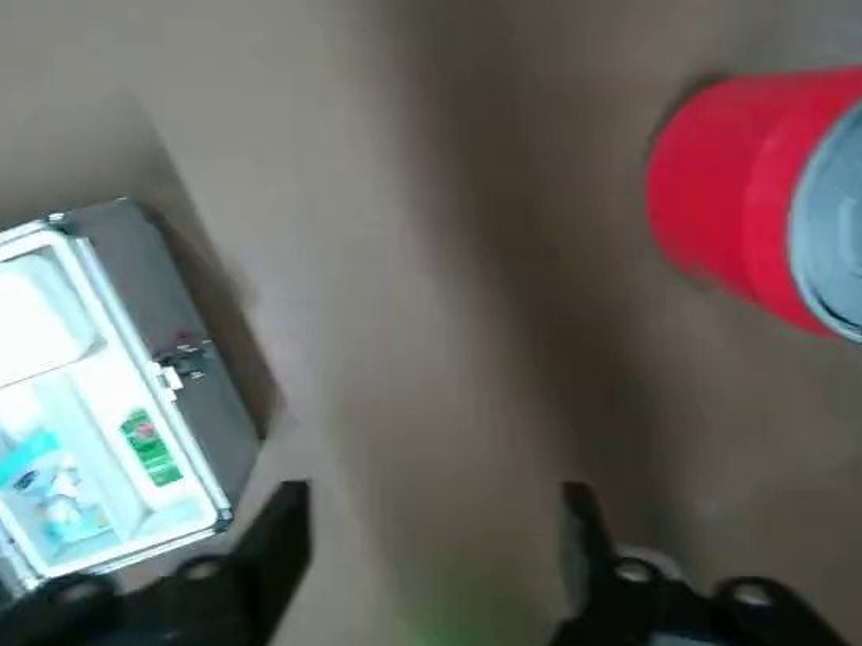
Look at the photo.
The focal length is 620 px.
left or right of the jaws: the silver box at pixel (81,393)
Left.
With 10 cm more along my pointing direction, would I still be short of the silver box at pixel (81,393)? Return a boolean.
True
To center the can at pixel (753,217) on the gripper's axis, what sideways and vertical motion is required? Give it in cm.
17.9 cm right, 7.7 cm up.
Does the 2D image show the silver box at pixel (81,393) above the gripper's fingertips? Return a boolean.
True.
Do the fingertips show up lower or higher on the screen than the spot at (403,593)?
Higher.
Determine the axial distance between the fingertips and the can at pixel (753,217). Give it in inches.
9.3 in.
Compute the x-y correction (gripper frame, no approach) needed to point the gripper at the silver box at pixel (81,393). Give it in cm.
28.0 cm left, 4.9 cm down.
